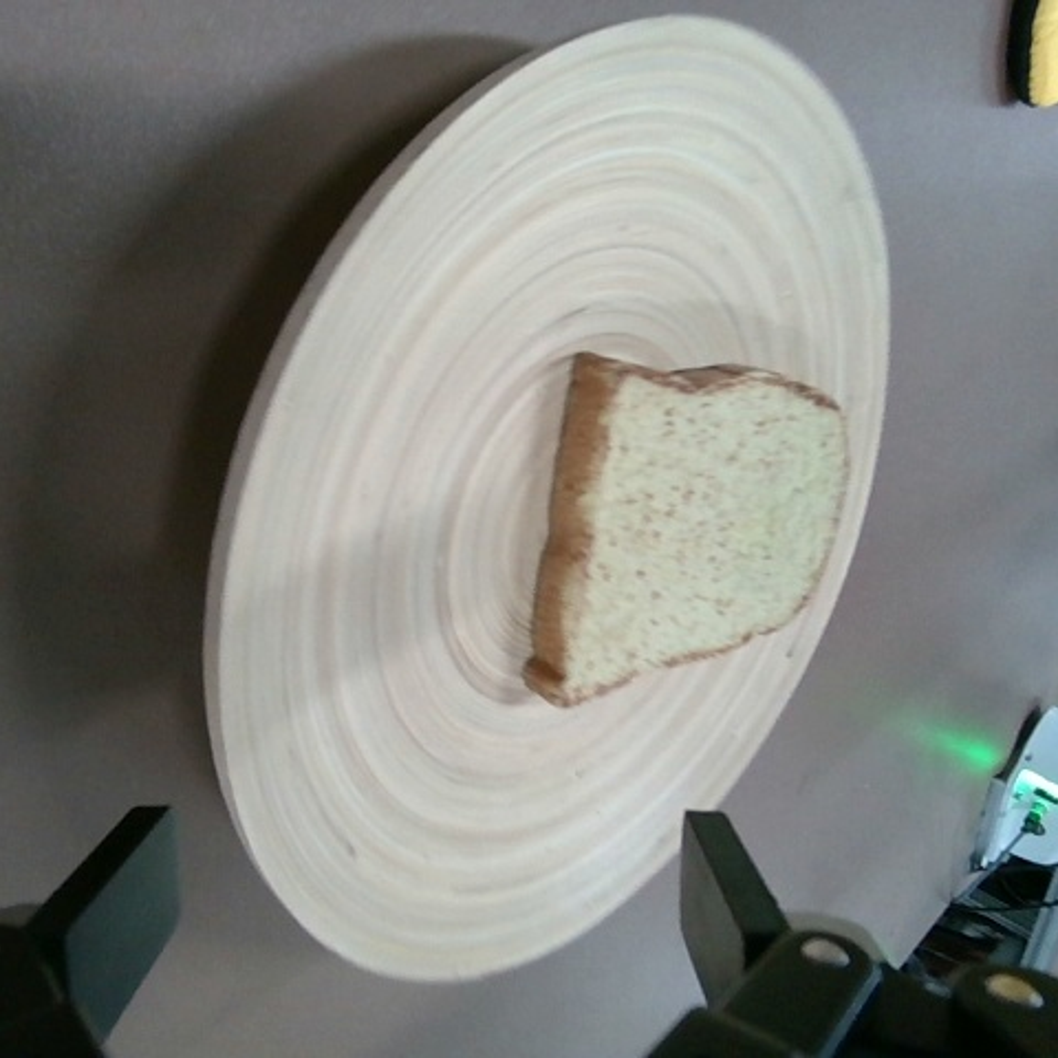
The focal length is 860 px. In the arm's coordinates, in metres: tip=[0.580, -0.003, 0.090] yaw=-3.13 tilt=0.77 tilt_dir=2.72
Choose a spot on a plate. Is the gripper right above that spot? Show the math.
Plate: pixel (649, 197)
Spot straight below the gripper: (274, 727)
Gap right in the picture ≈ 0.143 m
Gap up in the picture ≈ 0.117 m
Picture right, in the arm's axes = (cos(yaw), sin(yaw)) = (cos(-3.13), sin(-3.13)) = (-1.000, -0.012)
Picture up, in the arm's axes = (-sin(yaw), cos(yaw)) = (0.012, -1.000)
Move = gap right · picture right + gap up · picture up = 0.143 · (-1.000, -0.012) + 0.117 · (0.012, -1.000) = (-0.142, -0.119) m
Target = tip + move = (0.580, -0.003) + (-0.142, -0.119) = (0.438, -0.122) m
Length of the move = √((-0.142)² + (-0.119)²) = 0.185 m
Lined up (within 0.02 m)? 0.185 ≥ 0.02, so no
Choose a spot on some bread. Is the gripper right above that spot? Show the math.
Bread: pixel (699, 479)
Spot straight below the gripper: (274, 727)
Gap right in the picture ≈ 0.169 m
Gap up in the picture ≈ 0.024 m
Picture right, in the arm's axes = (cos(yaw), sin(yaw)) = (cos(-3.13), sin(-3.13)) = (-1.000, -0.012)
Picture up, in the arm's axes = (-sin(yaw), cos(yaw)) = (0.012, -1.000)
Move = gap right · picture right + gap up · picture up = 0.169 · (-1.000, -0.012) + 0.024 · (0.012, -1.000) = (-0.169, -0.026) m
Target = tip + move = (0.580, -0.003) + (-0.169, -0.026) = (0.411, -0.029) m
Length of the move = √((-0.169)² + (-0.026)²) = 0.171 m
Lined up (within 0.02 m)? 0.171 ≥ 0.02, so no
